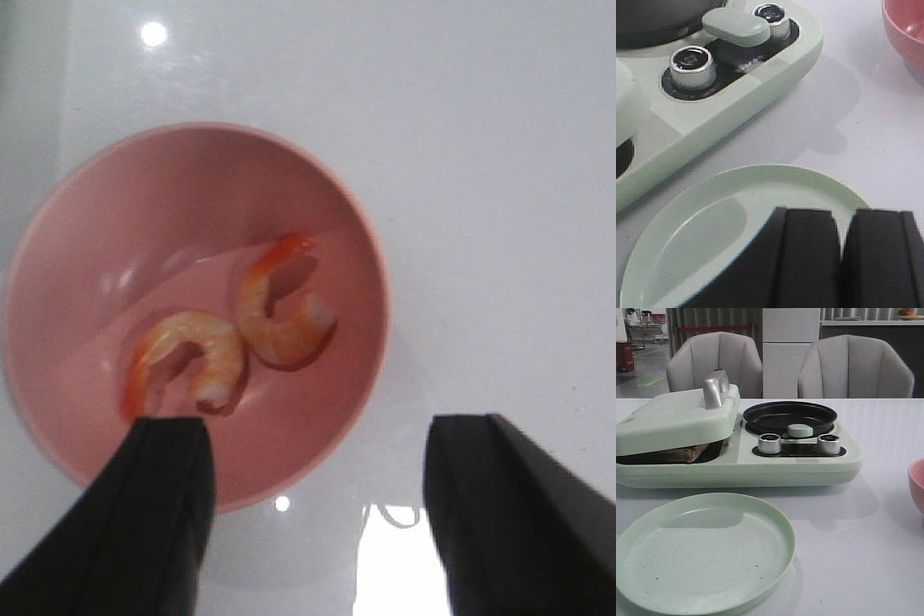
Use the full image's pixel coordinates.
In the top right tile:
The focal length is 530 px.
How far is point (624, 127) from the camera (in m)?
0.341
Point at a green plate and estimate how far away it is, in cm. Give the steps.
Location: (681, 249)
Endpoints: (622, 276), (841, 182)
Apparent size = √((841 - 622)² + (276 - 182)²) = 238 px
Real size ≈ 16.5 cm
Depth = focal length × real size / apparent size = 530 × 16.5 / 238 = 36.7 cm
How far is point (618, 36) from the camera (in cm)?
43.5
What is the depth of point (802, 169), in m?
0.418
